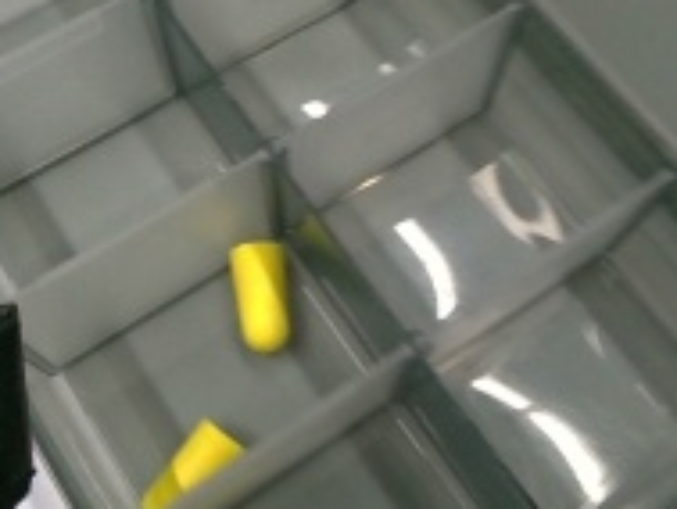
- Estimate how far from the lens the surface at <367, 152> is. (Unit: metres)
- 0.182 metres
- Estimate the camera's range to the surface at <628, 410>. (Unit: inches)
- 7.0 inches
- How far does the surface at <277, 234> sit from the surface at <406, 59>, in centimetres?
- 6.3 centimetres
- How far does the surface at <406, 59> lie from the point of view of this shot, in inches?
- 8.3 inches
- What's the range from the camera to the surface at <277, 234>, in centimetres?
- 18.5 centimetres
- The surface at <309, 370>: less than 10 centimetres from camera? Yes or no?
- no
